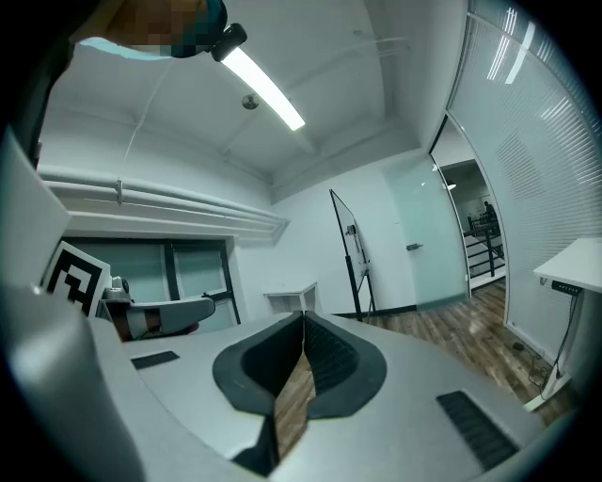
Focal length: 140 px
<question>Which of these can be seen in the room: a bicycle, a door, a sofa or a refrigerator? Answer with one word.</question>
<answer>Door</answer>
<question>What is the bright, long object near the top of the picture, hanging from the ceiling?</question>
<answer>It is a lit strip light.</answer>
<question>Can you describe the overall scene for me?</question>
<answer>This is a wide, fisheye view of an indoor room with white walls, exposed pipes and a wooden-look floor. A gripper with dark padded jaws fills the foreground, and a glass door on the right stands open to another area. Some white furniture stands around the room.</answer>
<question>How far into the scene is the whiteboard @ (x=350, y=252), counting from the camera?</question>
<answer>approximately 1.13 m</answer>
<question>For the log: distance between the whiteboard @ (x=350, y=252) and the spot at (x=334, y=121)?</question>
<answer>approximately 2.57 m</answer>
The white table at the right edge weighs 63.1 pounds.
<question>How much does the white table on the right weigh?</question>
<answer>63.1 pounds</answer>
